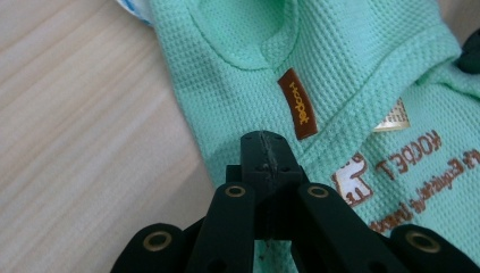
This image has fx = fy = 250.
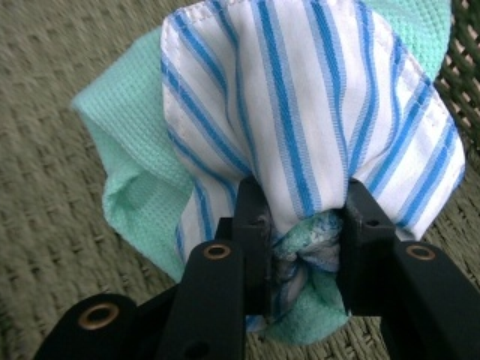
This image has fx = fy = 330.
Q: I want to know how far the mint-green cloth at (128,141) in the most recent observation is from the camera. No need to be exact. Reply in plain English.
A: Close to 0.12 metres.
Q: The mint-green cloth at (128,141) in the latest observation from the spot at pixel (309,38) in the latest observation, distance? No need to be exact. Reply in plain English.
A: About 0.07 metres, straight-line.
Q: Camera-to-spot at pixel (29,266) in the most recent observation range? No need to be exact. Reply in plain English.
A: The spot at pixel (29,266) in the most recent observation sits about 0.17 metres away.
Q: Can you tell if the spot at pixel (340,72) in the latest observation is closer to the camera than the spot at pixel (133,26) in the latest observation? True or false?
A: true
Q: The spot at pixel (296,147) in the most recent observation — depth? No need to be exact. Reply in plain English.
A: Approximately 0.08 metres.
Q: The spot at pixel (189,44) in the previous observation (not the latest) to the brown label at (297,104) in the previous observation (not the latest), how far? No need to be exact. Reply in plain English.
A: I get 0.05 metres.
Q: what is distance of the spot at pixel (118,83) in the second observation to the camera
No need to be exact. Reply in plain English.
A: 0.11 metres.
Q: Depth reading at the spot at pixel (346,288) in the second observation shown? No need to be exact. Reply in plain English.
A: Roughly 0.08 metres from the viewpoint.
